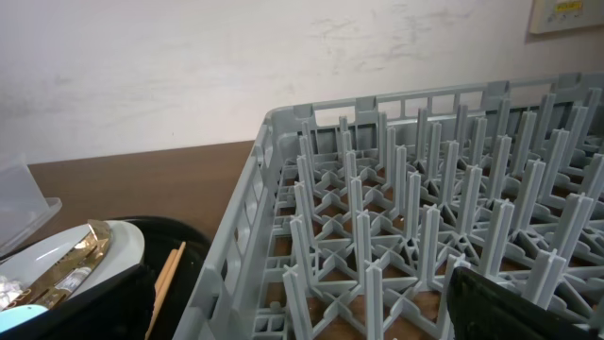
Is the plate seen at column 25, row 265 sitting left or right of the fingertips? left
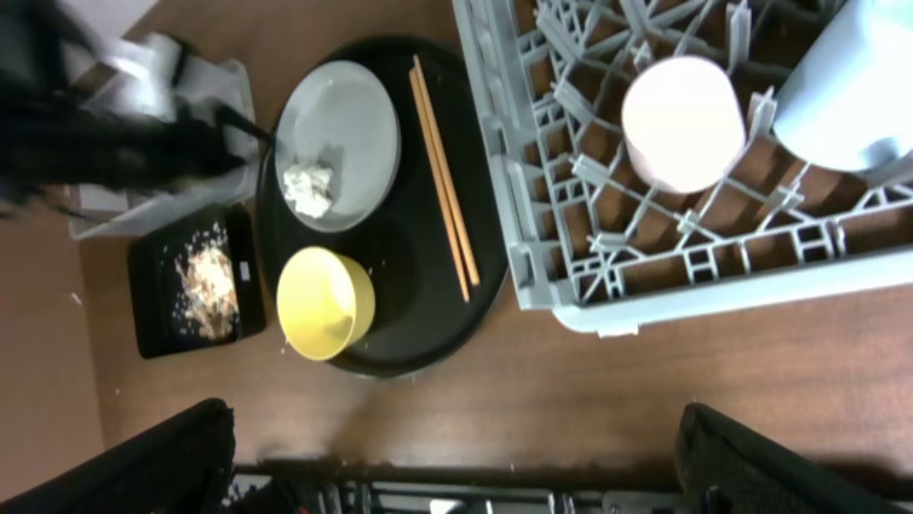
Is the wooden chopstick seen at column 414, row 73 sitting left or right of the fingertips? left
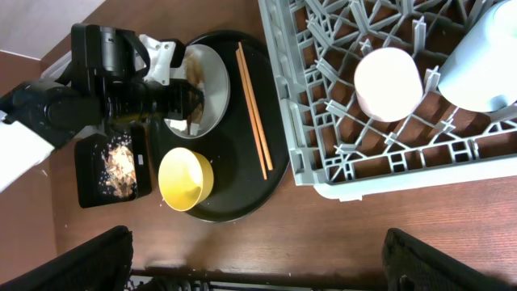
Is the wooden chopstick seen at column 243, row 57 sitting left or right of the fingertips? left
